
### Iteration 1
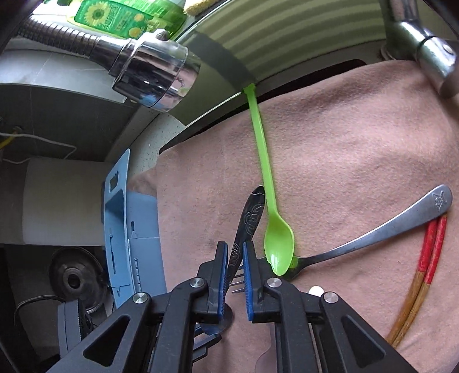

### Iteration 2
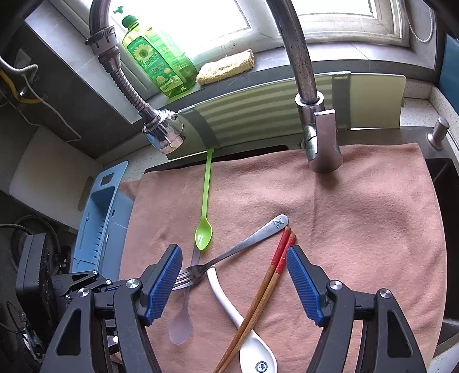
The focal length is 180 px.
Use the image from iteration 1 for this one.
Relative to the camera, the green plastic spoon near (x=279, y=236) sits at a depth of 129 mm.
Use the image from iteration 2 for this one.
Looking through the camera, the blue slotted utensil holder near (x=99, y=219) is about 413 mm away.
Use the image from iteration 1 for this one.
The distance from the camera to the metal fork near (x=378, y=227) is 85 mm.
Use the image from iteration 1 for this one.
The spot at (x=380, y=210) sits 87 mm from the camera.
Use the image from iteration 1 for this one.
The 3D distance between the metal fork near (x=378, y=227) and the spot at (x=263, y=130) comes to 120 mm.
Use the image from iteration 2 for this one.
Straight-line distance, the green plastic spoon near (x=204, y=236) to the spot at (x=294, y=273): 165 mm.
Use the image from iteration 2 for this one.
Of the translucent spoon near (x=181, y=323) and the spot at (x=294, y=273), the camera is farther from the translucent spoon near (x=181, y=323).
